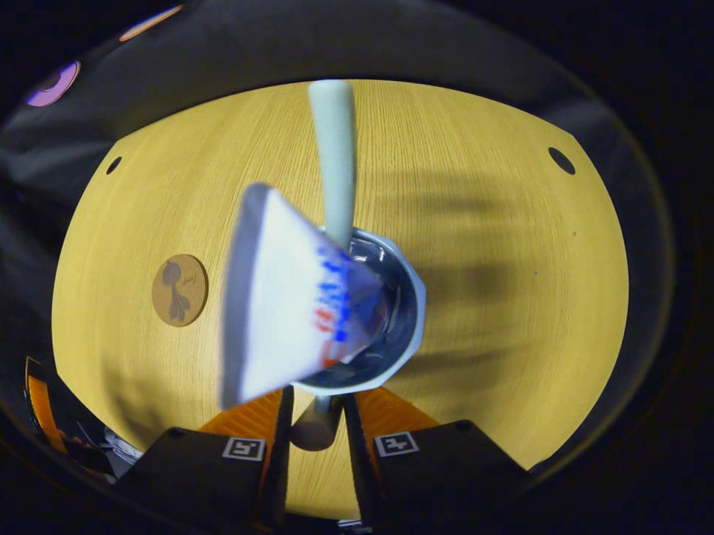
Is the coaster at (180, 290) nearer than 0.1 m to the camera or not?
No.
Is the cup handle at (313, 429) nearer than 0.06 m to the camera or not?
No.
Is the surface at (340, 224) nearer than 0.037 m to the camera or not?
No.
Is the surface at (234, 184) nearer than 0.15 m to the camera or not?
No.
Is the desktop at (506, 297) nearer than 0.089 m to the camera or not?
No.
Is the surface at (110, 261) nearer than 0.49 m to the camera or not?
Yes.
